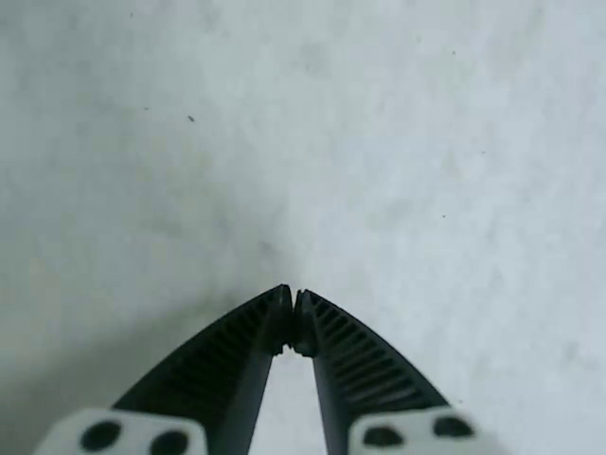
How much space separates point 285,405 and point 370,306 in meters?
0.045

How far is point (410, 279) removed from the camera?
0.161 meters

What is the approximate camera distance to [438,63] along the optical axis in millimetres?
163

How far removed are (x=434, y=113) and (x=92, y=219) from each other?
0.126 metres

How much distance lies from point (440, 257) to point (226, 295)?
8.1 cm

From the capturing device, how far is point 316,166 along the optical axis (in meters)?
0.154

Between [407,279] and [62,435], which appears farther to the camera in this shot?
[407,279]

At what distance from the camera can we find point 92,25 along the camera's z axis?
0.139m

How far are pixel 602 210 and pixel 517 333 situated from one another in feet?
0.202

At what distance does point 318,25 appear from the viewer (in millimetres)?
154

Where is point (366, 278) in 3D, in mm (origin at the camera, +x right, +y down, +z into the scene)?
(25, 21, 158)

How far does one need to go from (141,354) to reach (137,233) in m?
0.040

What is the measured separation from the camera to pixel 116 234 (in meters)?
0.140

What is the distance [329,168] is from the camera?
0.155 meters

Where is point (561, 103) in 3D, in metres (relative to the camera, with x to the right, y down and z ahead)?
(0.106, -0.047, 0.174)

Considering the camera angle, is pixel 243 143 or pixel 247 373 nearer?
pixel 247 373

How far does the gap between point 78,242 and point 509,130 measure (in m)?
0.160

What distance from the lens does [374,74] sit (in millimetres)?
158

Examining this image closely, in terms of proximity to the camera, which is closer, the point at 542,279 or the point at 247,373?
the point at 247,373

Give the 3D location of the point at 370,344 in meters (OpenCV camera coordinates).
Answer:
(0.018, 0.030, 0.107)

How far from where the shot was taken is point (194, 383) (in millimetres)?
92
